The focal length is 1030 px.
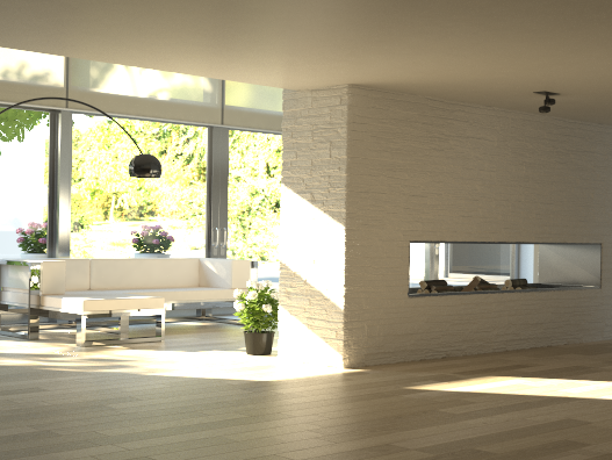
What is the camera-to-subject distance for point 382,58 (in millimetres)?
6009

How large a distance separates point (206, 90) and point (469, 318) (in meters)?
4.59

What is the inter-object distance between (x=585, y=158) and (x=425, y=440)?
5050 mm

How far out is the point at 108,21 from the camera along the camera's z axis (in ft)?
16.9

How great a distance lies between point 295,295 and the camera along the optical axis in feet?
24.3

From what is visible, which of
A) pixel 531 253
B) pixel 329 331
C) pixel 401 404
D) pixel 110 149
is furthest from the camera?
pixel 531 253

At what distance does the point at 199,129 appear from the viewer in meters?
11.2

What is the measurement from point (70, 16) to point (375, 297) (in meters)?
3.13

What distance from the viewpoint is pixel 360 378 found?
661cm

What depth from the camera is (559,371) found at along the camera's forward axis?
7072 mm

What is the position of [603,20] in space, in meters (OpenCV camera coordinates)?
(1.40, -0.99, 4.80)

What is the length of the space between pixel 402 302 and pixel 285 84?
1.78 m

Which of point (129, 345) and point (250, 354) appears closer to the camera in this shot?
point (250, 354)

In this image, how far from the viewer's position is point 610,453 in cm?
438

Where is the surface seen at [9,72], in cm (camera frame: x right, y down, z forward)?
(-275, -147, 972)

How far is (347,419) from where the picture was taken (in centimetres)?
512

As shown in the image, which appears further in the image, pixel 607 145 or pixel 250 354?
pixel 607 145

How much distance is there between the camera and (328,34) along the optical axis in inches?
209

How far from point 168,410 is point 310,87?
2.85 m

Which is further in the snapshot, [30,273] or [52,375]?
[30,273]

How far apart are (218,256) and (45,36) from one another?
596 cm

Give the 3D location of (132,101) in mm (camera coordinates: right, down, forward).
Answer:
(-1763, -1311, 10603)

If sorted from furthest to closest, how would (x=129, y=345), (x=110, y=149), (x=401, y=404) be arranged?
1. (x=110, y=149)
2. (x=129, y=345)
3. (x=401, y=404)
